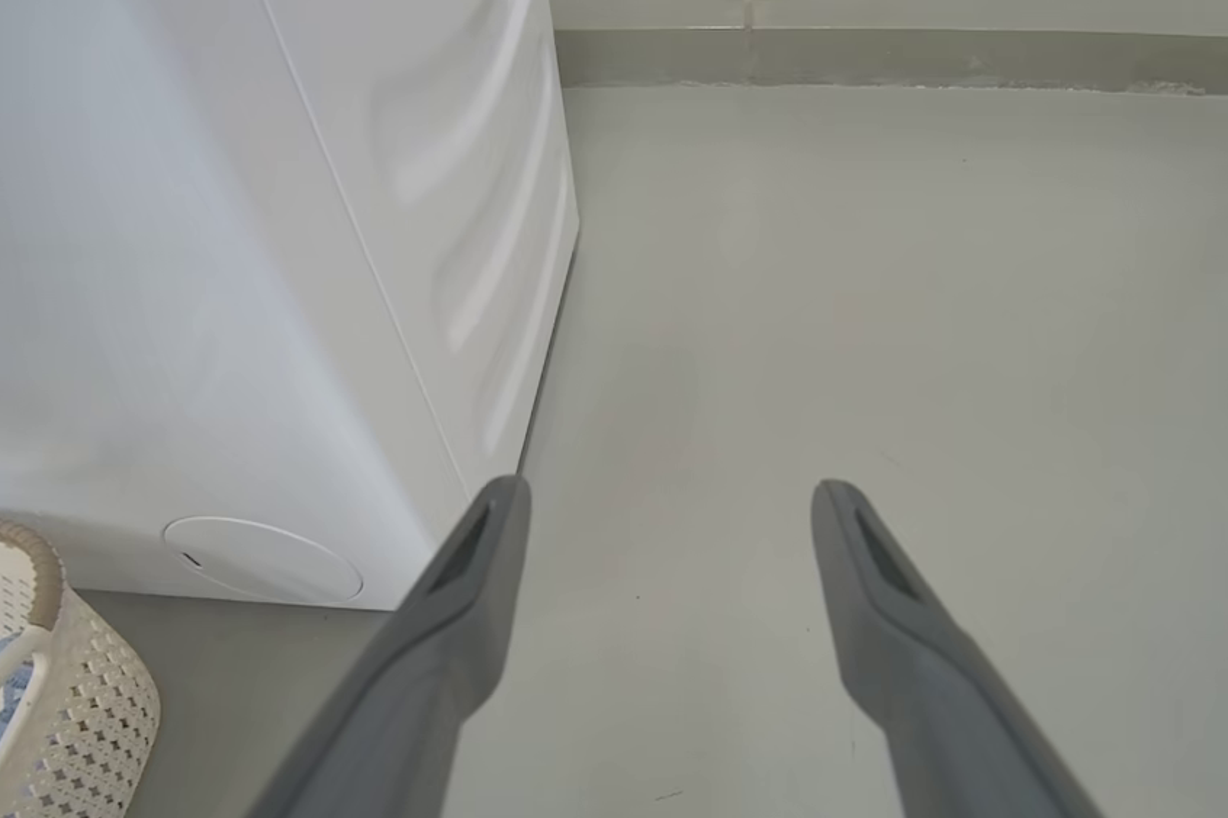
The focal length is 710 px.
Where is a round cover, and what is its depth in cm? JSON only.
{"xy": [260, 557], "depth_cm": 38.3}
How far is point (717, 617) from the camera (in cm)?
43.0
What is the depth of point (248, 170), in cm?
20.6
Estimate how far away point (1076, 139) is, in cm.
74.6
